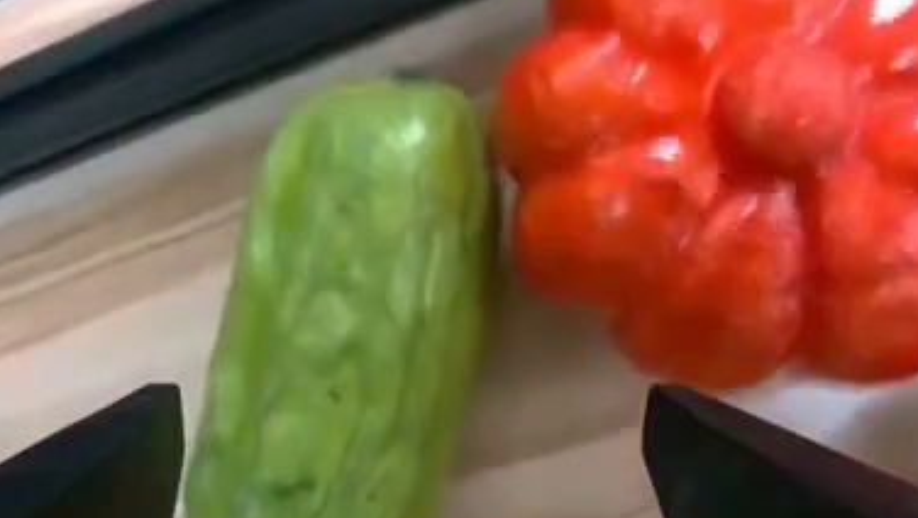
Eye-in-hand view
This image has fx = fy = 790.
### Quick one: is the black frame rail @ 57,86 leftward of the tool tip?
yep

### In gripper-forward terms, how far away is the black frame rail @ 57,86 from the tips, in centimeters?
7.5 cm

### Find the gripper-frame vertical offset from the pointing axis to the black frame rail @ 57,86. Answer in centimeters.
up: 3.8 cm

